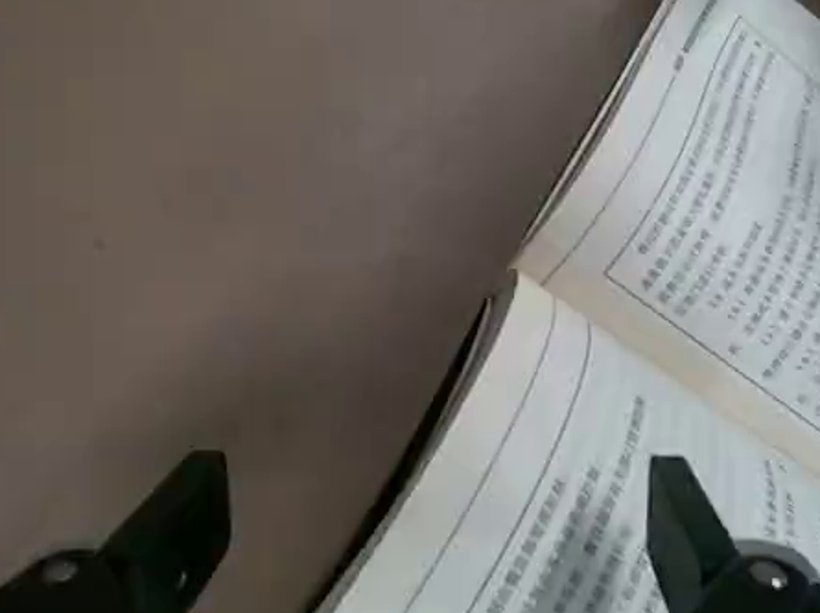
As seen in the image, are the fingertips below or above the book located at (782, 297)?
Below
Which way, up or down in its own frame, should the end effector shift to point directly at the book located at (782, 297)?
Up
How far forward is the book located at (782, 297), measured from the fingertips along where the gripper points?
6.9 cm
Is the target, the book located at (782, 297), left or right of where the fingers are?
Right
